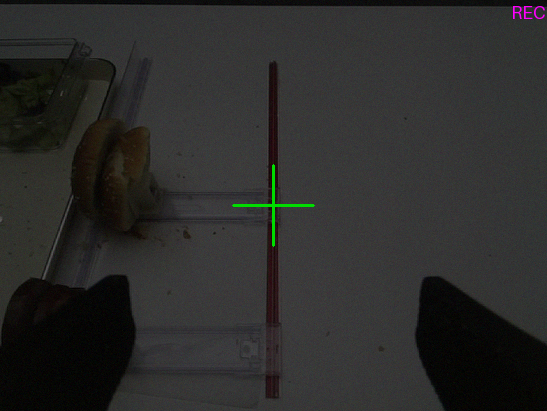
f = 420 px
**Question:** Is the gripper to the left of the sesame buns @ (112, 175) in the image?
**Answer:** no

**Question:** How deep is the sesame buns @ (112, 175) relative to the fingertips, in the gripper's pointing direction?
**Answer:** 21.4 centimetres

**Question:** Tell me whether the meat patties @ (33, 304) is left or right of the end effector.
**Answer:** left

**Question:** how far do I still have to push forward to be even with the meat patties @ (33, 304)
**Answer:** 13.0 centimetres

